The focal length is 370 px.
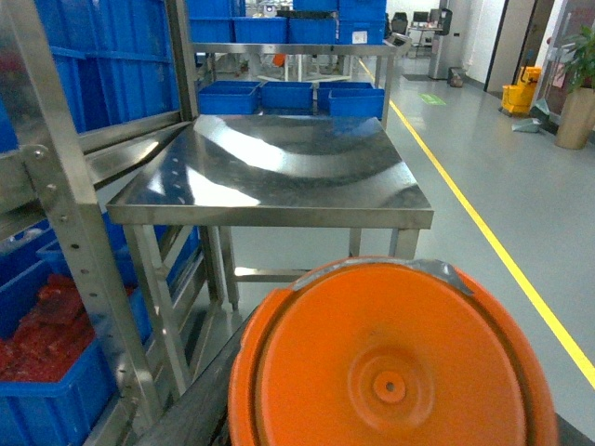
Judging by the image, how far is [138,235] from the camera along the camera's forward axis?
64.8 centimetres

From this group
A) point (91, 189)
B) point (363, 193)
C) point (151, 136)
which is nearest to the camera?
point (91, 189)

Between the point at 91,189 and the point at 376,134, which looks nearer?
the point at 91,189

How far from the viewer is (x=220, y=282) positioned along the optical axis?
146.3 centimetres

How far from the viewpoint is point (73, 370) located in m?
0.65

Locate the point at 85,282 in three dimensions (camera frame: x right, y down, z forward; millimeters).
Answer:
(-355, 80, 602)

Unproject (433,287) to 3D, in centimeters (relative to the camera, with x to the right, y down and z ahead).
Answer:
(2.3, 1.0, 6.5)

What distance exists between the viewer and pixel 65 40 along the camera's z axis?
778 millimetres

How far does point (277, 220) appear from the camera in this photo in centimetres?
63.6

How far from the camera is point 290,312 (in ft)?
0.22

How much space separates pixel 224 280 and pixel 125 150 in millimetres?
863

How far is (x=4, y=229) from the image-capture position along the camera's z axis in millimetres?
471

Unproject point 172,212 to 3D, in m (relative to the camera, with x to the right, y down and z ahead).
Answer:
(-0.219, -0.033, 0.618)

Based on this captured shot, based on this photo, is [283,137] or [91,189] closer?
[91,189]

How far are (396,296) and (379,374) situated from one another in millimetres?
14

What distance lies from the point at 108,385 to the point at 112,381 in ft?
0.04

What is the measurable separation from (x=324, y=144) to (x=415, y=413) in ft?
2.90

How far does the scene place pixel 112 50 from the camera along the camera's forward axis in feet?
2.61

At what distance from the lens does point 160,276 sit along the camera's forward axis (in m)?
0.72

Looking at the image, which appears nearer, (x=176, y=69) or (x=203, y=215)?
(x=203, y=215)

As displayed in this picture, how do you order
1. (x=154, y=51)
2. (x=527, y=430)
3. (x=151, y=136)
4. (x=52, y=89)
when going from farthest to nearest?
(x=154, y=51)
(x=151, y=136)
(x=52, y=89)
(x=527, y=430)

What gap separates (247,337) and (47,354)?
0.96 metres

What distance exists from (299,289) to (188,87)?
1.12 metres
